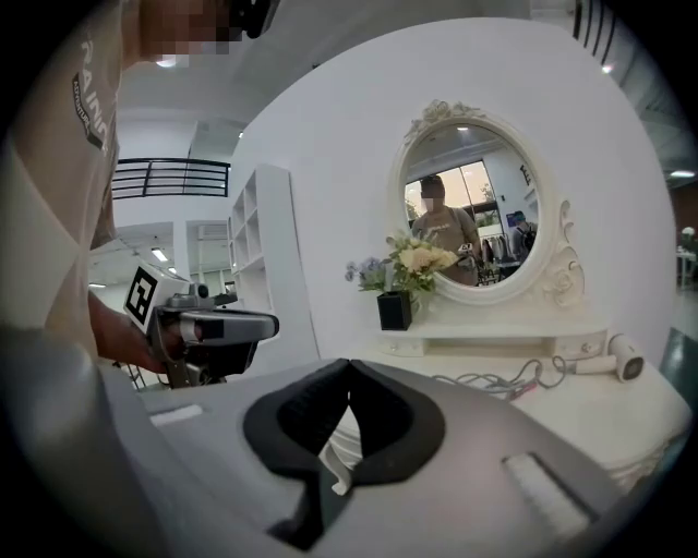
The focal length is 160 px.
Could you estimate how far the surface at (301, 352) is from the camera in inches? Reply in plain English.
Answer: The depth is 41.6 inches.
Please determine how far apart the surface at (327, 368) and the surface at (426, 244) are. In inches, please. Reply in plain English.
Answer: They're about 19.5 inches apart.
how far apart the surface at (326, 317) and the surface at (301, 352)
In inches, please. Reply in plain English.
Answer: ~12.8 inches
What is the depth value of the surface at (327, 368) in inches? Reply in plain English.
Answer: Maybe 3.6 inches.
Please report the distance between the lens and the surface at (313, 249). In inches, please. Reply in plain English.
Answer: Roughly 39.6 inches.
